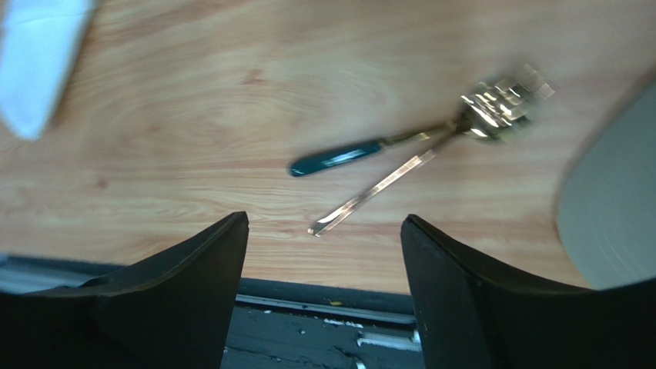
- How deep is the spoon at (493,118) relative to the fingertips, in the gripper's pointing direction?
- 8.9 centimetres ahead.
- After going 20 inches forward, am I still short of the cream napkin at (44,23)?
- no
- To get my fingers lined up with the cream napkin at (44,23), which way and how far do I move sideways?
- 27.3 centimetres to the left, approximately.
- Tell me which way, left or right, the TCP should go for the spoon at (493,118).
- Right!
